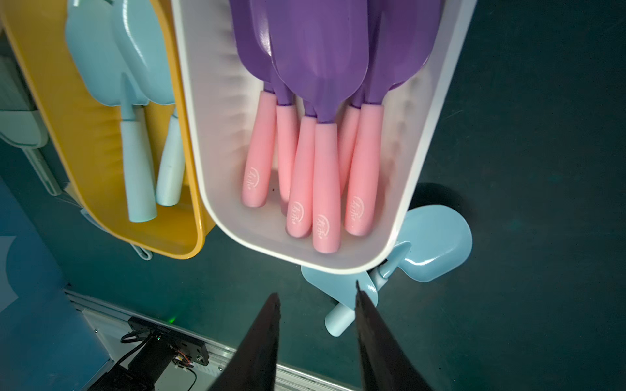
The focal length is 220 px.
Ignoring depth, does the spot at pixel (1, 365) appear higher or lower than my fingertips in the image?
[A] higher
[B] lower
[B] lower
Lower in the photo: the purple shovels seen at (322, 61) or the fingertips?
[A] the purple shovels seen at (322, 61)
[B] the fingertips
[B] the fingertips
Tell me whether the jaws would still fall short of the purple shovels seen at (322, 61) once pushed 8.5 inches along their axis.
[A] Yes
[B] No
[B] No
